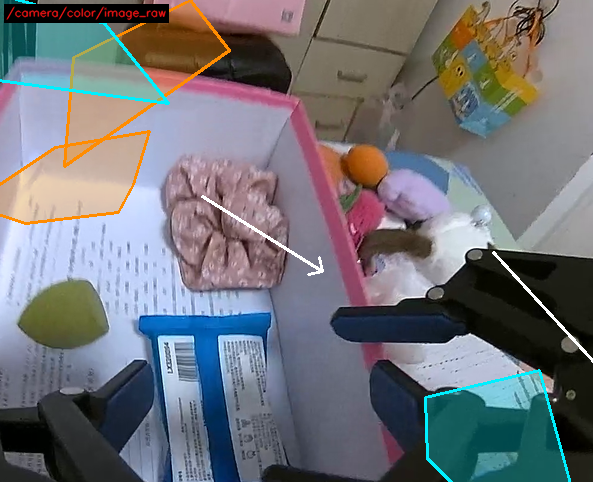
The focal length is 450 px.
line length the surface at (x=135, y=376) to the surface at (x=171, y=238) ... 0.21 m
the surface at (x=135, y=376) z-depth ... 0.12 m
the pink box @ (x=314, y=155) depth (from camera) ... 0.28 m
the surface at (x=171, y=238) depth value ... 0.32 m
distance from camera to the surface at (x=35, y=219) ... 0.29 m
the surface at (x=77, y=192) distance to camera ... 0.32 m
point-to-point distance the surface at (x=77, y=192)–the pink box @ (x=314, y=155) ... 0.18 m
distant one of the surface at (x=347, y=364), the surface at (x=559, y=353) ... the surface at (x=347, y=364)
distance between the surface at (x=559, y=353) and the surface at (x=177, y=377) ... 0.19 m
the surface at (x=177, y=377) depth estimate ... 0.24 m
